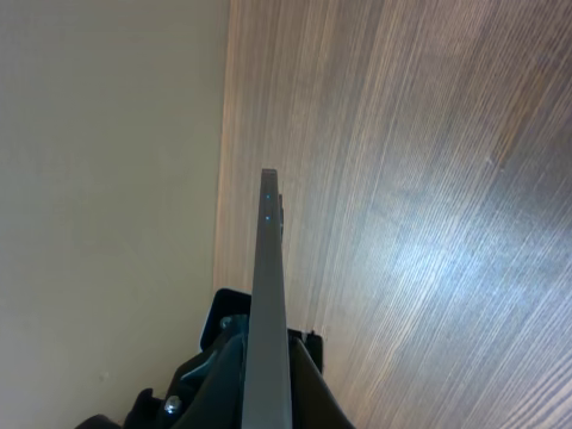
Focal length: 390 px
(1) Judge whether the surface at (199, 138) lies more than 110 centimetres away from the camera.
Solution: no
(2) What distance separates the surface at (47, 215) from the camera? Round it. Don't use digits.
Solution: forty-seven centimetres
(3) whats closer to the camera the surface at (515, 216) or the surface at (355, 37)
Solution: the surface at (515, 216)
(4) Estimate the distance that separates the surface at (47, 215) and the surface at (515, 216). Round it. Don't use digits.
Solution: fifty-two centimetres
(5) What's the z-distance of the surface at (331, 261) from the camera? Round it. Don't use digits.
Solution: fifty-three centimetres
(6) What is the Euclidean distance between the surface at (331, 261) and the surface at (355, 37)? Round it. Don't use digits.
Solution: twenty-eight centimetres
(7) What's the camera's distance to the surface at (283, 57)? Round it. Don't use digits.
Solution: forty-eight centimetres
